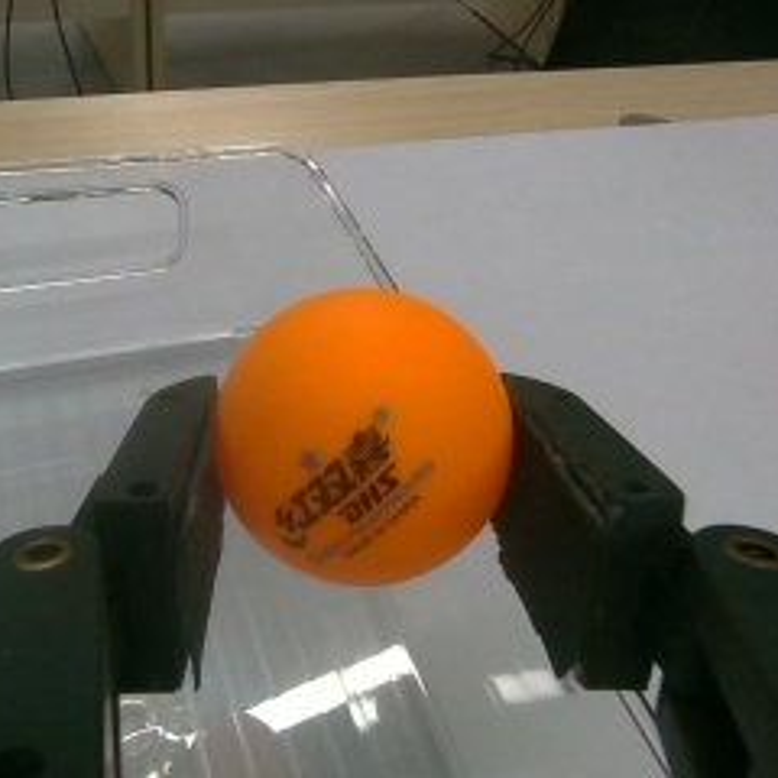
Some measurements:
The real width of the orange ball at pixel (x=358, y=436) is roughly 3.3 cm.
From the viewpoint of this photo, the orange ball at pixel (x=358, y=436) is 6.8 cm away.
